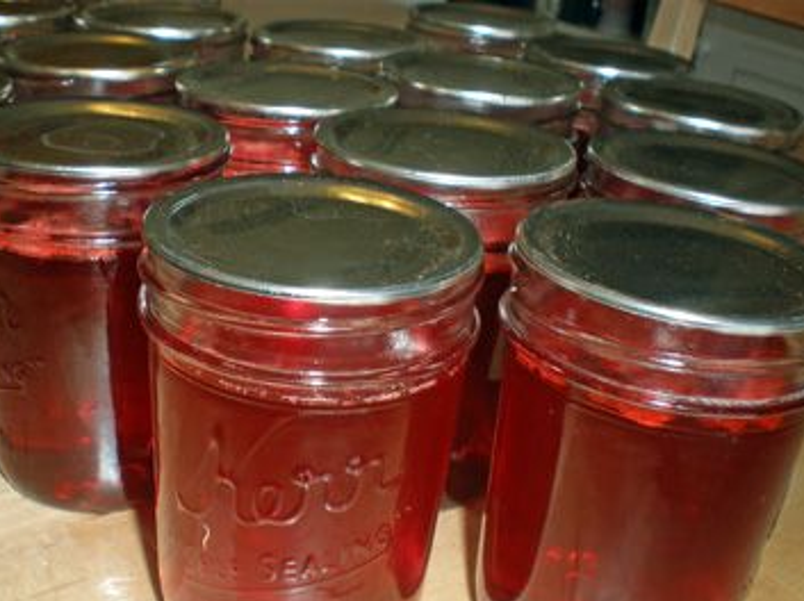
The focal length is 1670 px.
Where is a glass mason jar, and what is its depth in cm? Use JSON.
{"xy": [301, 413], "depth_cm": 40.9}
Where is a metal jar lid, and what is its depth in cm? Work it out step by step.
Pixel: (313, 240)
Edges: (146, 226), (479, 253)
Span in the image = √((479 - 146)² + (253 - 226)²) = 334 px
Physical span ≈ 8.5 cm
Depth = focal length · physical span / span in the image = 1670 · 8.5 / 334 = 42.5 cm
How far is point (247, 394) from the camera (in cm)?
41.0
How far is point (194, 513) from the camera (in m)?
0.436
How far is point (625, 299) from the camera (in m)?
0.397
